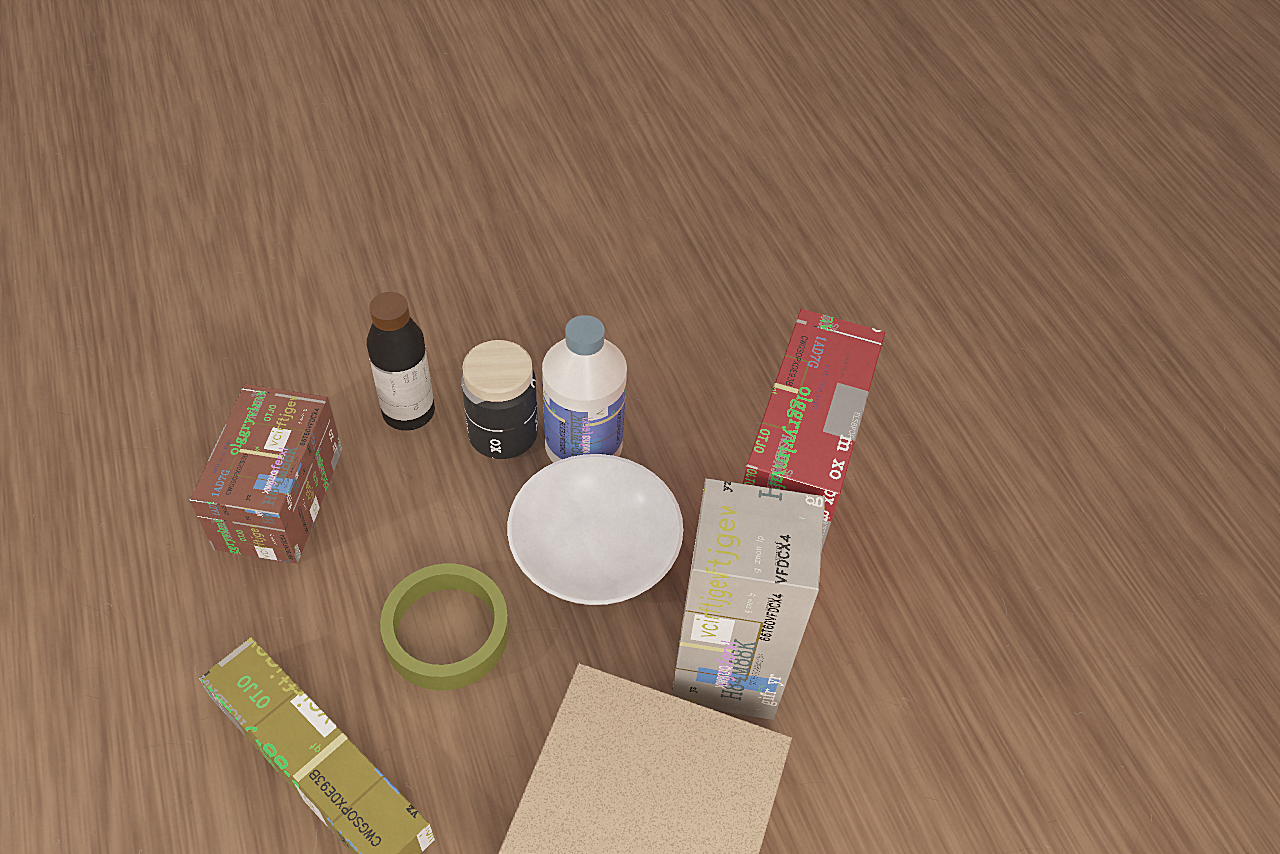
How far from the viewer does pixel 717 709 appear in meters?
0.86

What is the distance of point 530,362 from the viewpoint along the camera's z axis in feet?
3.07

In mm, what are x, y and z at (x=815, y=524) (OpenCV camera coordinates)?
(110, 61, 728)

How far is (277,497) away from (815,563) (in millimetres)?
414

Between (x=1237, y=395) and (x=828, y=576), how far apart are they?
44.8 centimetres

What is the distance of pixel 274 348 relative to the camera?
1053 millimetres

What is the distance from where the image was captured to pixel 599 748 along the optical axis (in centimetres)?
77.5

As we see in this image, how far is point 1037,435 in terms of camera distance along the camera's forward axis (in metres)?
1.03

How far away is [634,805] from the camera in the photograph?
0.75m

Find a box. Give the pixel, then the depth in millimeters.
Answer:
(748, 596), 720 millimeters

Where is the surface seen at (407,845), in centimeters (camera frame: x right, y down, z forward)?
(-15.3, 27.6, 76.2)

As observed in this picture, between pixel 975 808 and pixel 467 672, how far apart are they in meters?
0.38

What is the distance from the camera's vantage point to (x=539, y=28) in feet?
4.46

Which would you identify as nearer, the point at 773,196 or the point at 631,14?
the point at 773,196

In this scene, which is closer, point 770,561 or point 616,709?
point 770,561

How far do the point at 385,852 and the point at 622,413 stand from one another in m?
0.38

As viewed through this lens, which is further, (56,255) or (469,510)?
(56,255)

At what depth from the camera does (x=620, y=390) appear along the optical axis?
0.92 metres
